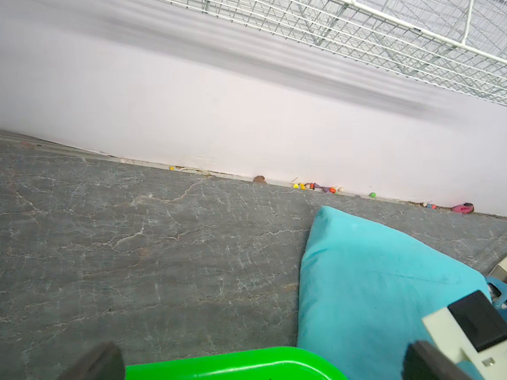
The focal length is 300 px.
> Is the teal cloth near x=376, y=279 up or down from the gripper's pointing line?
down
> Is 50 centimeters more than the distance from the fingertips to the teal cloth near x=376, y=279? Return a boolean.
true
